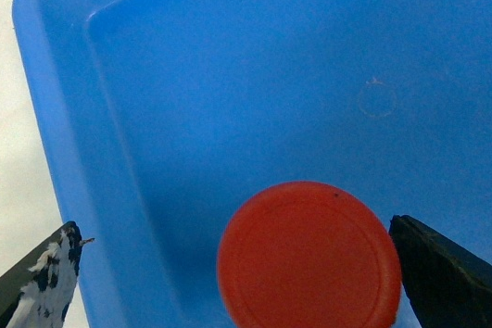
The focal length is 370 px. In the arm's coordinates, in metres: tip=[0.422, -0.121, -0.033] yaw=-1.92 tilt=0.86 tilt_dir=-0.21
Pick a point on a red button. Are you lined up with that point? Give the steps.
Red button: pixel (309, 270)
Spot straight below the gripper: (236, 233)
Error right in the image ≈ 0.016 m
Error up in the image ≈ -0.009 m
Image right, in the arm's axes = (cos(yaw), sin(yaw)) = (cos(-1.92), sin(-1.92)) = (-0.342, -0.940)
Image up, in the arm's axes = (-sin(yaw), cos(yaw)) = (0.940, -0.342)
Move = error right × image right + error up × image up = 0.016 × (-0.342, -0.940) + (-0.009) × (0.940, -0.342) = (-0.014, -0.012) m
Target = tip + move = (0.422, -0.121) + (-0.014, -0.012) = (0.408, -0.133) m
Distance to move = √((-0.014)² + (-0.012)²) = 0.018 m
Lined up (within 0.02 m)? 0.018 < 0.02, so yes
